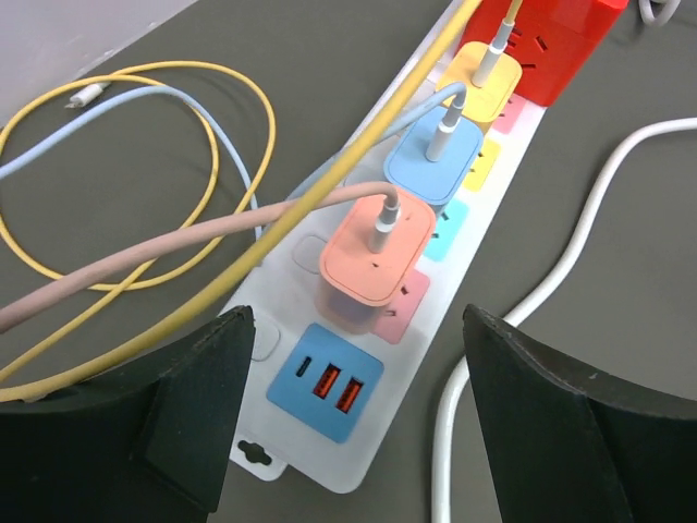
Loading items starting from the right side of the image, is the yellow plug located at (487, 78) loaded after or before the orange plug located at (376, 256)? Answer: Before.
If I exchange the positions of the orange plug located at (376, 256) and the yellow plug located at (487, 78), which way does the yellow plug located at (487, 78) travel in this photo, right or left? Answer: Left.
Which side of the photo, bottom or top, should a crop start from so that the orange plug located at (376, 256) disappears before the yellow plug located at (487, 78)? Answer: Bottom.
